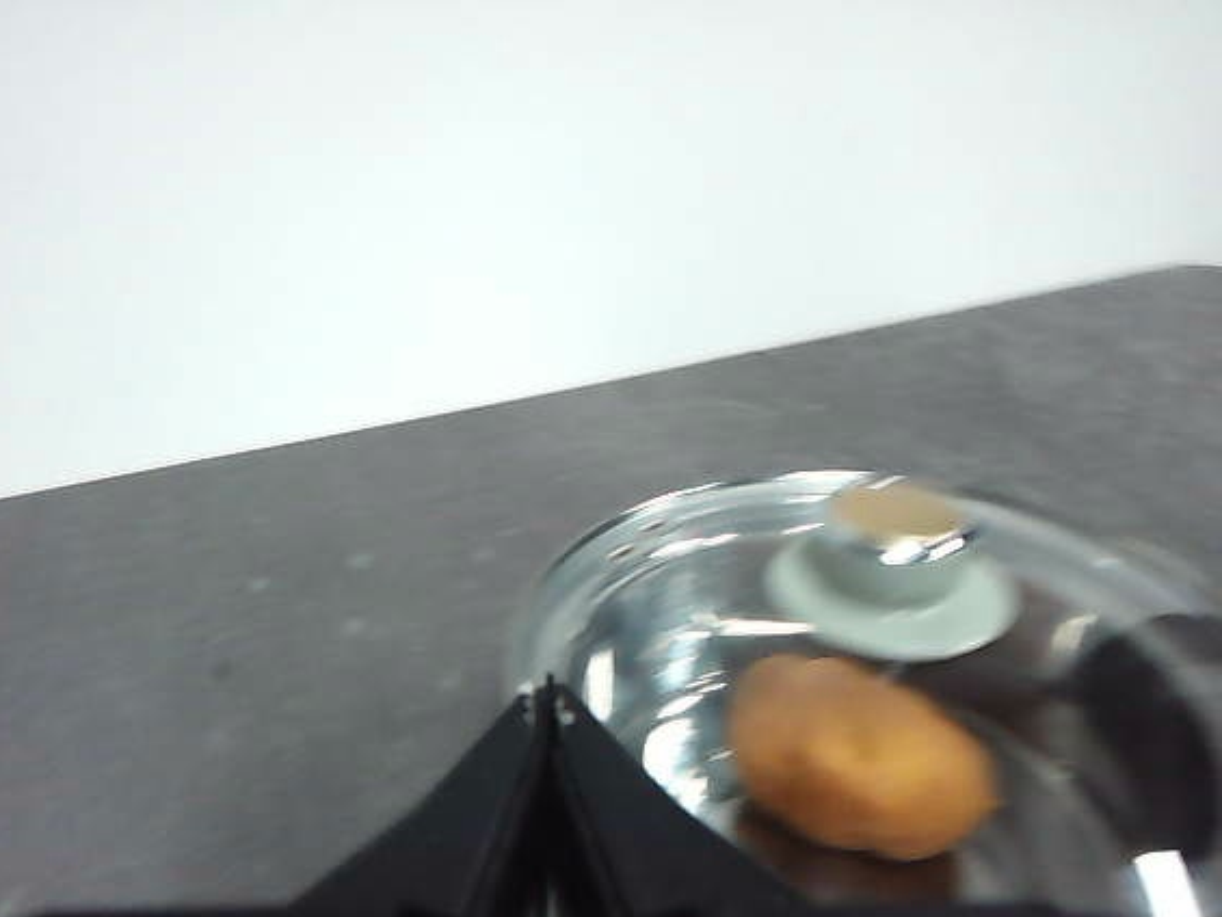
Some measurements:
Operator: To slide the orange-brown potato at (855, 758) away from the centre of the photo, which side of it should I push, right or left?
Robot: left
Operator: Reading the image from its left edge, does the lid at (1060, 643) come later than the orange-brown potato at (855, 758)?
Robot: yes
